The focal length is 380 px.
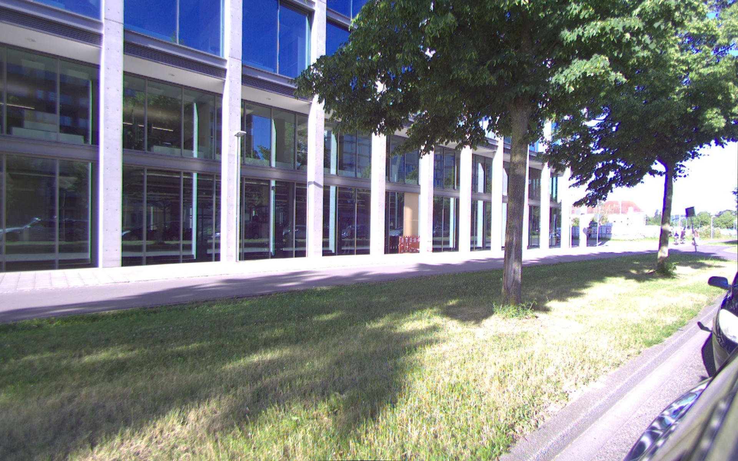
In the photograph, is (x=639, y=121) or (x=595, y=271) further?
(x=595, y=271)

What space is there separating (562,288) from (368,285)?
4.76 metres

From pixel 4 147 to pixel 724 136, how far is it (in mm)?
21771

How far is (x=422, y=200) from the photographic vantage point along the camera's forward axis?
70.5 feet

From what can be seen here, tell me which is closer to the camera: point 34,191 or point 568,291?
point 568,291

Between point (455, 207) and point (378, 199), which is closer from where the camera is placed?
point (378, 199)

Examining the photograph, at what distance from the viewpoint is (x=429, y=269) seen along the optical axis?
13.3m

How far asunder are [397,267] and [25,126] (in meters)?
20.2

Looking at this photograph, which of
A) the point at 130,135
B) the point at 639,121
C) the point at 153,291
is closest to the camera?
the point at 153,291

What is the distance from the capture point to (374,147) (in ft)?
62.4

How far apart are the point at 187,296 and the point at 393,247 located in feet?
52.2

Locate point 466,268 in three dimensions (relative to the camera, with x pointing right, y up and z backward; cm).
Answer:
(368, -148, -1374)

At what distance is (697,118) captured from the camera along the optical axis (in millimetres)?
11843

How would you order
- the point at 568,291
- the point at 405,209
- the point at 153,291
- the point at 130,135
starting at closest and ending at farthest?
the point at 153,291 → the point at 568,291 → the point at 405,209 → the point at 130,135

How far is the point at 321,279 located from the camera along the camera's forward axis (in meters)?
10.3

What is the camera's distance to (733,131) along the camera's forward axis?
11.5m

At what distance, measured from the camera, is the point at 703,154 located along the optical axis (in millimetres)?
13050

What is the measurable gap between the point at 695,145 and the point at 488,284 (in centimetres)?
885

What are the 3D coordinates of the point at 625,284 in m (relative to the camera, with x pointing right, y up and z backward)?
(6.88, -1.46, -10.03)

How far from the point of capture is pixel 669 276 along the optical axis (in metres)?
11.8

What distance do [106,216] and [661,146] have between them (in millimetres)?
19159

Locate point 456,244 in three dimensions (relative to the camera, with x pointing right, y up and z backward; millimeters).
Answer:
(6989, -1314, -28739)

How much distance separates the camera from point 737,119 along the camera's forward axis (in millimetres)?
11898
